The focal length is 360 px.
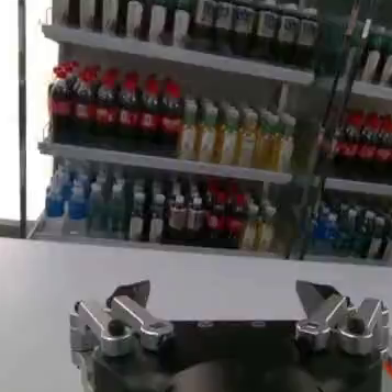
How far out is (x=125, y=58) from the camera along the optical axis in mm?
1456

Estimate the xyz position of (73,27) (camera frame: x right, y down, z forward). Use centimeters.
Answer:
(-38.0, -52.4, 113.5)

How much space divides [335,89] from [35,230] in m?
1.121

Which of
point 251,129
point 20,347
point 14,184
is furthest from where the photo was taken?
point 14,184

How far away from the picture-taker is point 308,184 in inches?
49.41

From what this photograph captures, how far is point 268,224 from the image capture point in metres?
1.402

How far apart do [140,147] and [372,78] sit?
881 millimetres

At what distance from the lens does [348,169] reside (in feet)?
4.588

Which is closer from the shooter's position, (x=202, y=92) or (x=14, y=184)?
(x=202, y=92)

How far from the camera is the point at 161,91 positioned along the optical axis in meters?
1.243

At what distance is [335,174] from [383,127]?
26.7cm

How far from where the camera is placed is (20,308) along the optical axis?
392 mm

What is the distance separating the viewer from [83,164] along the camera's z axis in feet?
4.737

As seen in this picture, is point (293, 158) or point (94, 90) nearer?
point (94, 90)

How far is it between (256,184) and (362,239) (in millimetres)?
494

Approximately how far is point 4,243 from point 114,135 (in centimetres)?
78.6

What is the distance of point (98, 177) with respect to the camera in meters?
1.359

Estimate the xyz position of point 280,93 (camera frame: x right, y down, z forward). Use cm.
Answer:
(37.9, -45.6, 161.4)

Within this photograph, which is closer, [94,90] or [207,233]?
[94,90]

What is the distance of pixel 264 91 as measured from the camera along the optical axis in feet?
5.265

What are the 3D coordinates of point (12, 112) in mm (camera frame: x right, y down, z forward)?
(-889, -405, 1770)

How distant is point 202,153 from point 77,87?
46.6 cm

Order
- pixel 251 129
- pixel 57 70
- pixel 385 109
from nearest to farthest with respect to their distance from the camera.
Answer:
pixel 57 70, pixel 251 129, pixel 385 109
